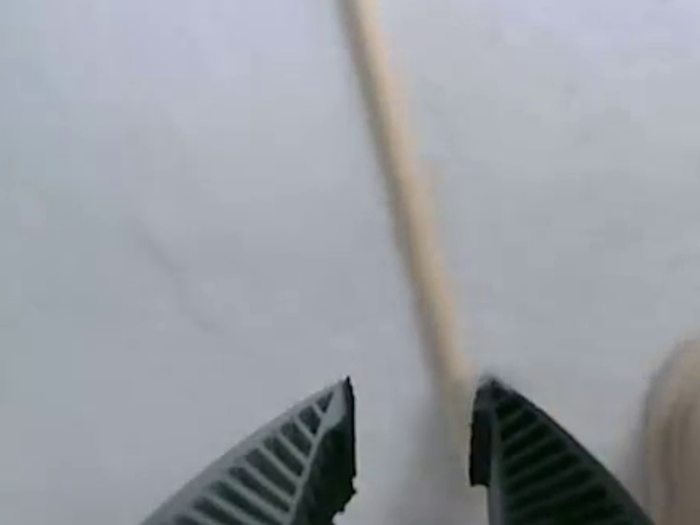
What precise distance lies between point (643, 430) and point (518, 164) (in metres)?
0.06

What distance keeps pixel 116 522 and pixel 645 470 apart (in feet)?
0.40

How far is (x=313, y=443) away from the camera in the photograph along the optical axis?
113 millimetres

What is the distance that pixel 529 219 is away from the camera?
0.15 metres

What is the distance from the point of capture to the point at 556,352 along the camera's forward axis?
15.0cm

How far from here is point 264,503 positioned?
0.10 m

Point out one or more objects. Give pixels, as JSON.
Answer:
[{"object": "single chopstick", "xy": [394, 167]}]

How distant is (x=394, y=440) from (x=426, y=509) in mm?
18

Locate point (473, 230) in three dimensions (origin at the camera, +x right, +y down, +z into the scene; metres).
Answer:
(0.026, -0.007, 0.149)

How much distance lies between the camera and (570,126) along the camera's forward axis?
14.3 centimetres

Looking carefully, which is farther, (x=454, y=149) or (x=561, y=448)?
(x=454, y=149)

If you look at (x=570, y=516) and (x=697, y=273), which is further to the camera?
(x=697, y=273)

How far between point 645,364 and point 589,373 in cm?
1.2

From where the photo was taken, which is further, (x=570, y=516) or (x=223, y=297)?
(x=223, y=297)

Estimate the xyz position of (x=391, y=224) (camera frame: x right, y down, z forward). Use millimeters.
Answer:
(9, -8, 154)

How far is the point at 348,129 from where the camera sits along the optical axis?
15.3cm

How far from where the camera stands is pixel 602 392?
149 millimetres

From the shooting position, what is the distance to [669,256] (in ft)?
0.47
